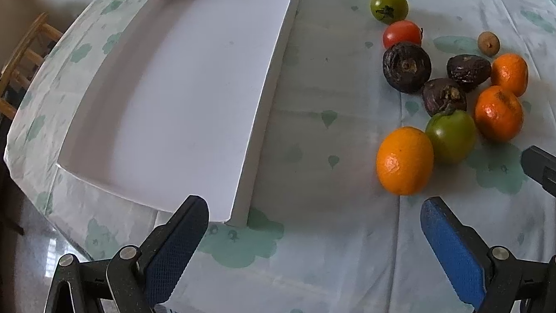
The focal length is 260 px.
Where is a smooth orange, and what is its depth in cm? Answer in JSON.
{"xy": [404, 161], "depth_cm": 13.6}
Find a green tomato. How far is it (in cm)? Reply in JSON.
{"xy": [452, 133], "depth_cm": 14.2}
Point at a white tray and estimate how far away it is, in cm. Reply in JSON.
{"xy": [170, 118], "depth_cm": 19.4}
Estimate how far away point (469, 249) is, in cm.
6.5
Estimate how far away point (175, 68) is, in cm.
22.3
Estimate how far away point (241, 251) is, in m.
0.14
